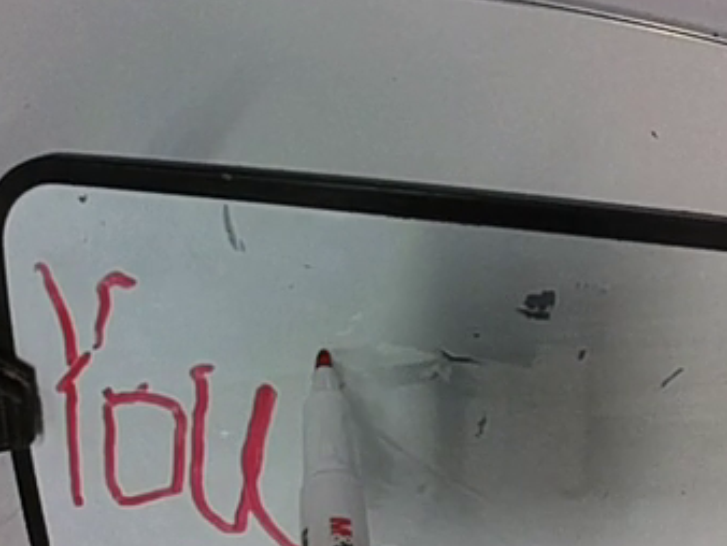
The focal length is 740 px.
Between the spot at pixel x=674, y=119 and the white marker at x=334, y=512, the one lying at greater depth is the spot at pixel x=674, y=119.
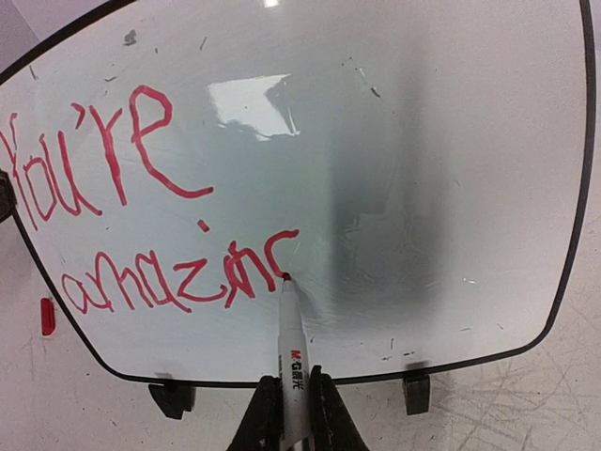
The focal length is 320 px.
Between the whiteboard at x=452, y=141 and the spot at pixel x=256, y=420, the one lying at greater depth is the whiteboard at x=452, y=141.
